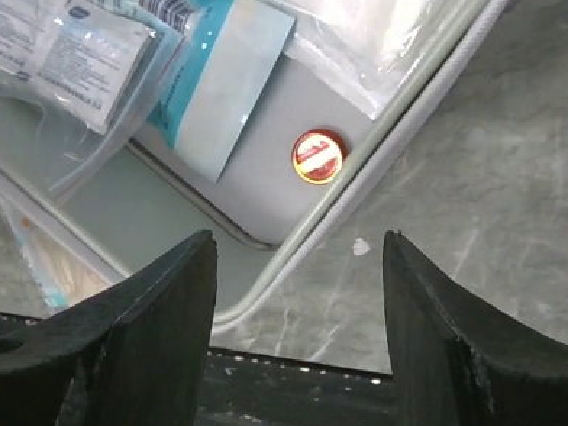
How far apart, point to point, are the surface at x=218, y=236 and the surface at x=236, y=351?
about 84 mm
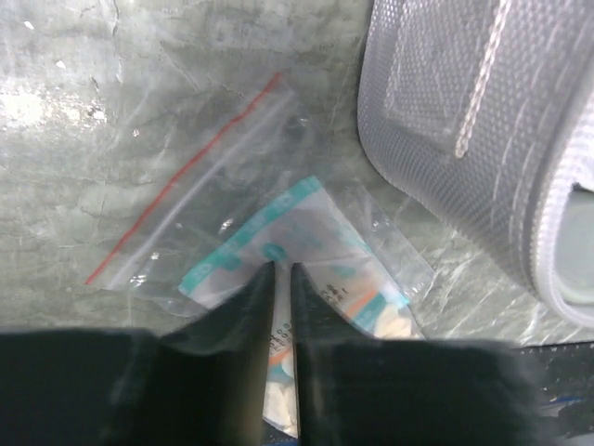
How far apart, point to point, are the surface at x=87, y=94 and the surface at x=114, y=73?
about 10 mm
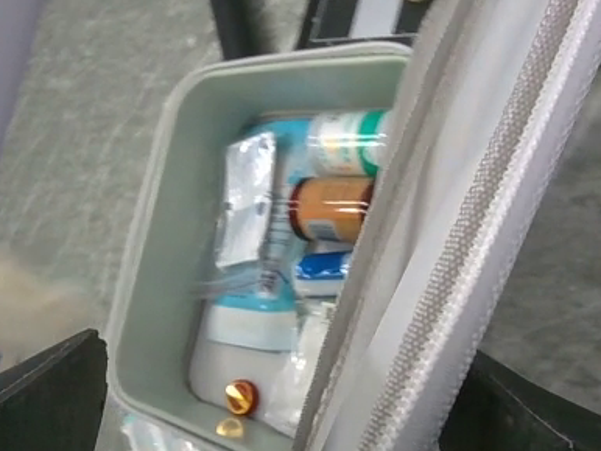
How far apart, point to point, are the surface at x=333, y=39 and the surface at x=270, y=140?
about 91 mm
